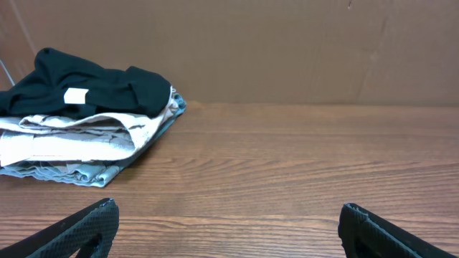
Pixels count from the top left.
(1) If the gripper is at the image centre, which way, right or left, must it move in the image to get away from the cloth at (91, 174)?
Solution: Right
(2) Once the photo is flipped top to bottom, which side of the frame holds the cloth at (91, 174), left or right?
Solution: Left
(3) Would the black garment at (133, 90) have to move leftward in the picture to reach its centre?
Solution: No
